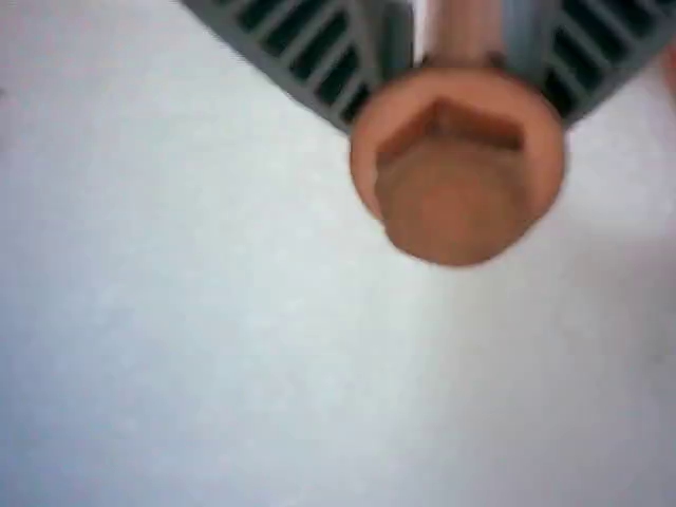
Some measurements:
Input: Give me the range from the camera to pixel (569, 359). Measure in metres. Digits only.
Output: 0.186
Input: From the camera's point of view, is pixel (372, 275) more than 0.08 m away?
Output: Yep
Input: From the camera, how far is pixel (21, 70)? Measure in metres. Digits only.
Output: 0.118
